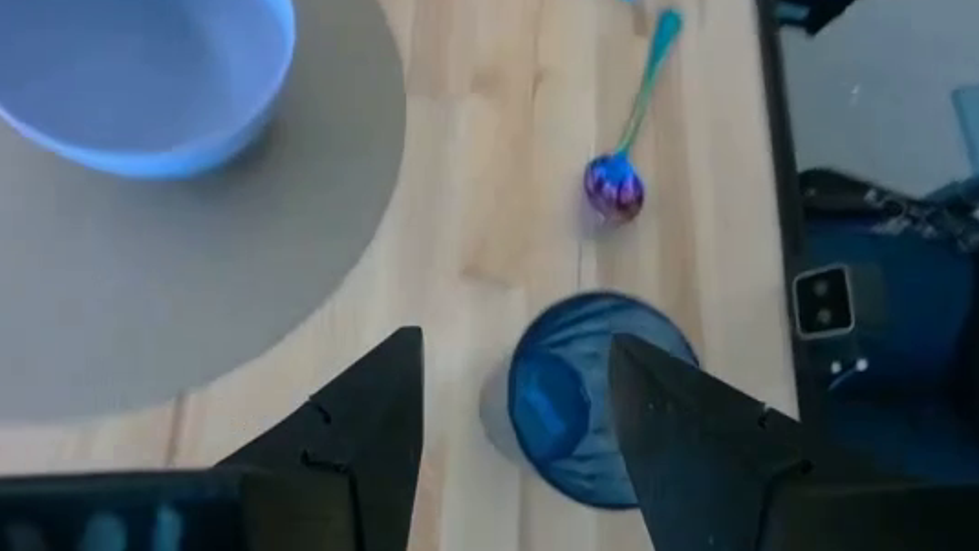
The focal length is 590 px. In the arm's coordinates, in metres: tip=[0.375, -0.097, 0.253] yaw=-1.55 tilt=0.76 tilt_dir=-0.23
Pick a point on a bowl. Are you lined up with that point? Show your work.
Bowl: at (129, 19)
Where the gripper would land if lowered straight down: (392, 444)
Gap right in the picture ≈ -0.170 m
Gap up in the picture ≈ 0.232 m
Picture right, in the arm's axes = (cos(yaw), sin(yaw)) = (cos(-1.55), sin(-1.55)) = (0.021, -1.000)
Picture up, in the arm's axes = (-sin(yaw), cos(yaw)) = (1.000, 0.021)
Move = gap right * picture right + gap up * picture up = -0.170 * (0.021, -1.000) + 0.232 * (1.000, 0.021) = (0.228, 0.175) m
Target = tip + move = (0.375, -0.097) + (0.228, 0.175) = (0.603, 0.078) m
Distance to move = sqrt(0.228^2 + 0.175^2) = 0.287 m
Lined up (within 0.02 m)? 0.287 >= 0.02, so no
